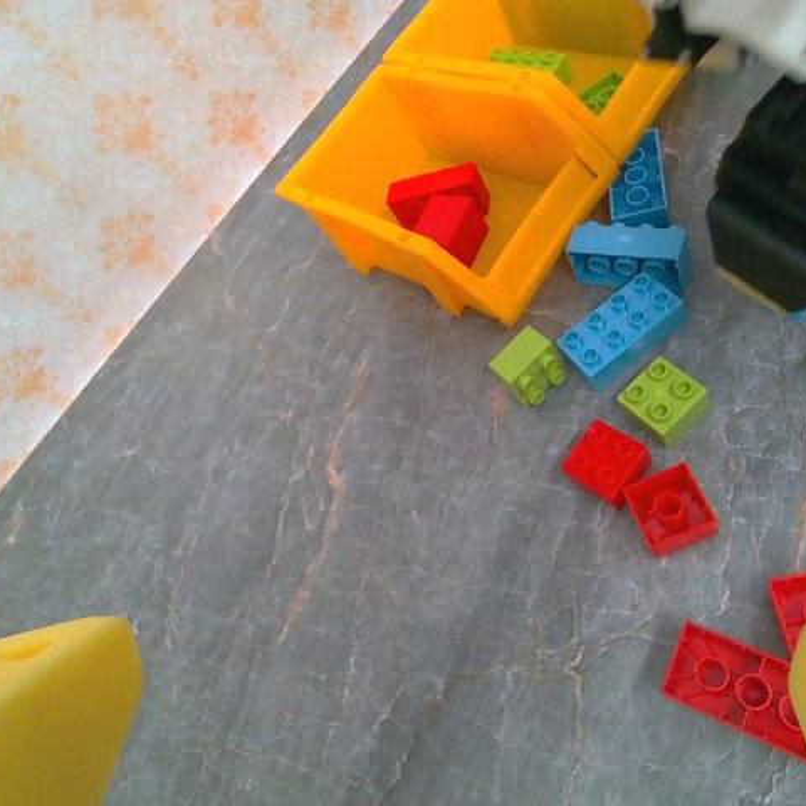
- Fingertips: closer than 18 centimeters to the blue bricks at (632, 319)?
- Nope
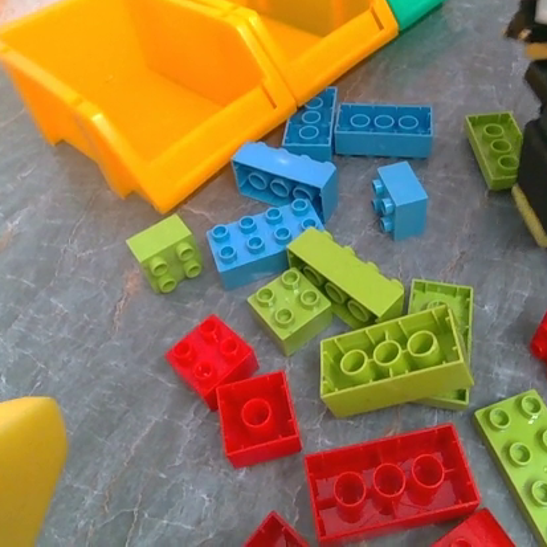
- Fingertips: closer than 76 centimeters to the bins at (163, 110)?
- Yep
